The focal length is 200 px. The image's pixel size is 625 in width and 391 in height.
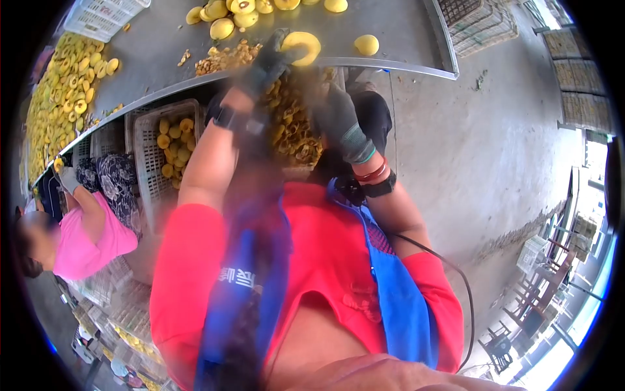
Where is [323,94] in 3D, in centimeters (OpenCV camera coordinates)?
(1.2, -14.5, 29.0)

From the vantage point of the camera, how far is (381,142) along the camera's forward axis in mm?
449

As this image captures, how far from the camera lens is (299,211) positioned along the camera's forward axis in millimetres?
338

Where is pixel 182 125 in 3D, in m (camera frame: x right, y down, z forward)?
(-0.594, -0.278, 0.717)

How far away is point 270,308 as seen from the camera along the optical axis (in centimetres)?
15.8

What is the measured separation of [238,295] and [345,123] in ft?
0.880

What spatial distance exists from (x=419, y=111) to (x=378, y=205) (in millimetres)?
787

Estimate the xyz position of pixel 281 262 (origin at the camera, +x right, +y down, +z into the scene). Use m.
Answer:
(-0.036, 0.081, 0.204)

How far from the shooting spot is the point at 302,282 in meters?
0.209

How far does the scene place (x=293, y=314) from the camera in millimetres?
159

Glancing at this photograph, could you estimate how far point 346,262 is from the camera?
0.250 metres

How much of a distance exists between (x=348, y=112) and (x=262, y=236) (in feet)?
0.710

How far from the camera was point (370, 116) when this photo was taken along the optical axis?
1.322 feet

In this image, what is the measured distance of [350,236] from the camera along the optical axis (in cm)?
29.6

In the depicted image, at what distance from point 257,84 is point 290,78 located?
1.409 feet

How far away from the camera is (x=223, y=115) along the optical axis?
290 mm

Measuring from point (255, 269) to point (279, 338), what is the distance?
0.078 m
